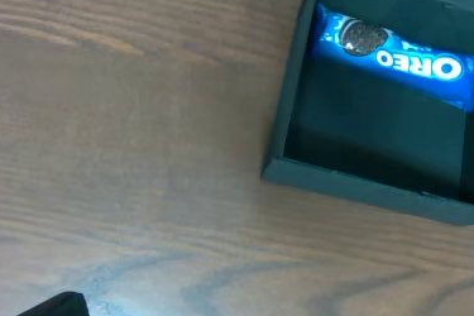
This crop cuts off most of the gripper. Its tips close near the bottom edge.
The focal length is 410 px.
Centering the tool tip on the matte black square cardboard box @ (376, 145) calls for a sideways translation of 95 mm right.
Ignoring sideways offset, the matte black square cardboard box @ (376, 145) is ahead of the fingertips along the approach axis by 304 mm.
